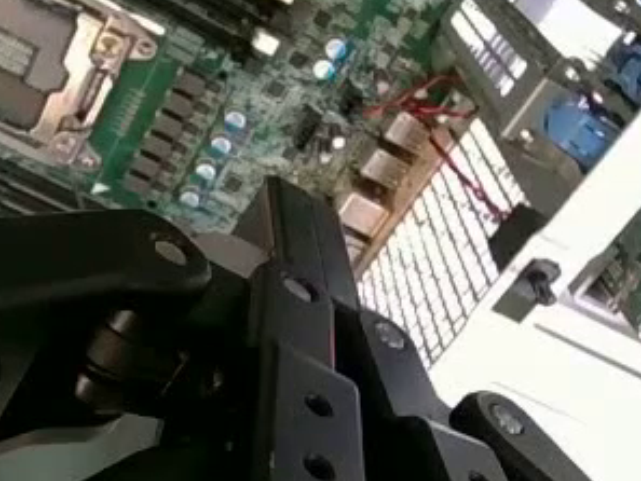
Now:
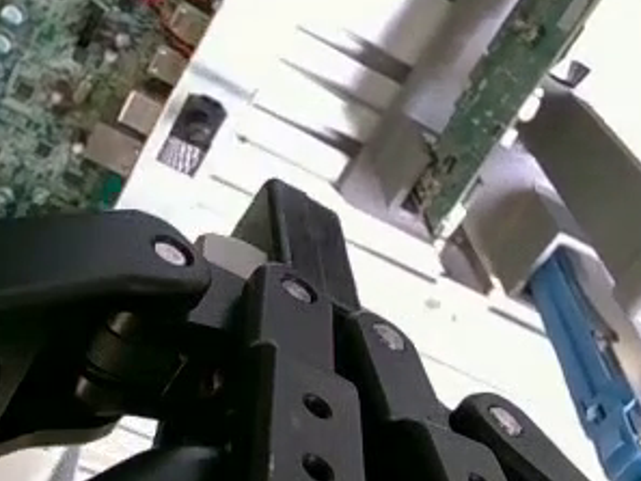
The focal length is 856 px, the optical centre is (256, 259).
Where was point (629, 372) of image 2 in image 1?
out of view
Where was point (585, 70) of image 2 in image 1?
out of view
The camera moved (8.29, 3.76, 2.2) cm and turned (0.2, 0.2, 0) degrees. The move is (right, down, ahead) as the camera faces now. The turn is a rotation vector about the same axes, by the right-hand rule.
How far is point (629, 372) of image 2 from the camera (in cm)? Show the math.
In image 1: out of view, so can't triangulate
Depth ≈ 30.2 cm
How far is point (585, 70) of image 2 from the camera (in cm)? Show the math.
In image 1: out of view, so can't triangulate
Depth ≈ 28.2 cm
